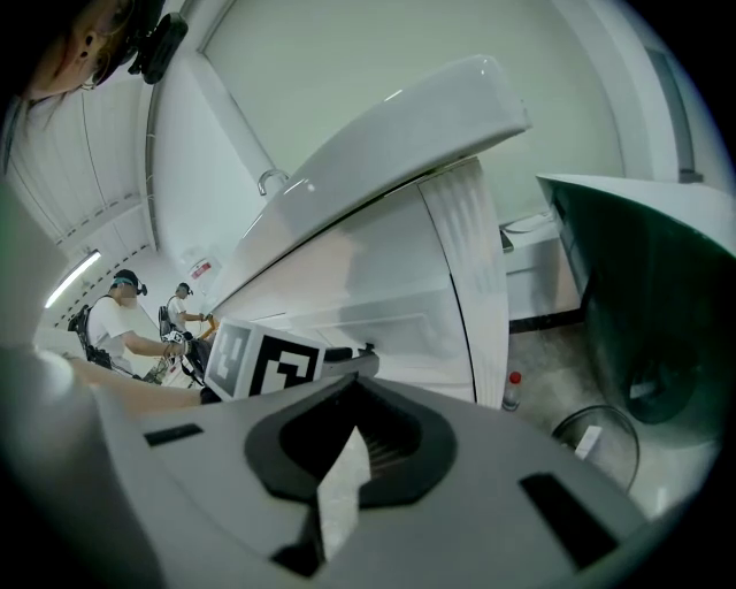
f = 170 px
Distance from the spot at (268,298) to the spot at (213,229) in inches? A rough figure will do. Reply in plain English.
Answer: Just about 52 inches.
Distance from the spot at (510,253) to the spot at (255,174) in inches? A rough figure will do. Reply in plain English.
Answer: Just about 45 inches.
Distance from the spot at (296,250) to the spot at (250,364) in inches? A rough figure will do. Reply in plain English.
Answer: Just about 6 inches.
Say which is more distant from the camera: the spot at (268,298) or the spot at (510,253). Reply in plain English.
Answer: The spot at (510,253) is further.
